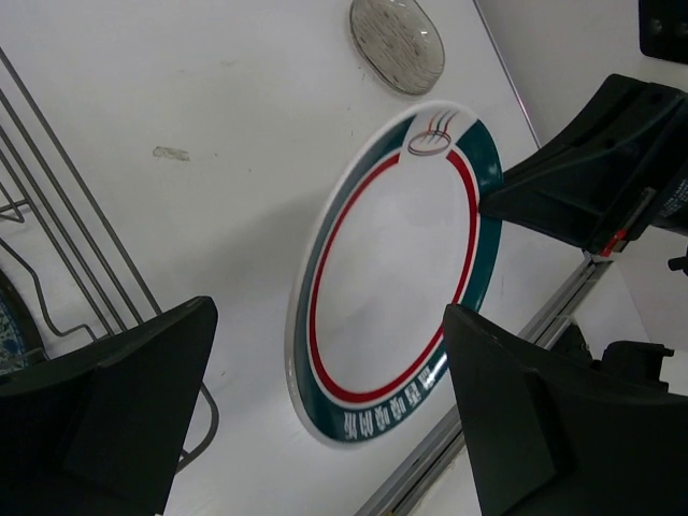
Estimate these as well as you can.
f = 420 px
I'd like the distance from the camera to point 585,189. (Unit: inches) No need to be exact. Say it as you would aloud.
Ten inches.
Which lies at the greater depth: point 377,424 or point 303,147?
Point 303,147.
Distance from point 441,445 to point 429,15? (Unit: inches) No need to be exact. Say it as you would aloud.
Twenty-three inches.
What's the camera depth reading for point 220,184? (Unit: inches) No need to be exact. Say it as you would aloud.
Fifteen inches.
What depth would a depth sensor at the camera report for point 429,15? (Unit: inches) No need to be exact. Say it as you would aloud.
Twenty-three inches.
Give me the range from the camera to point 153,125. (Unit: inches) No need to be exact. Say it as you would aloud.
Fourteen inches.
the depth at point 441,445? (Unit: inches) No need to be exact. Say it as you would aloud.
Nineteen inches.
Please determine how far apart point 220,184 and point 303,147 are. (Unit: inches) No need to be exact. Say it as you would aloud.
Four inches.
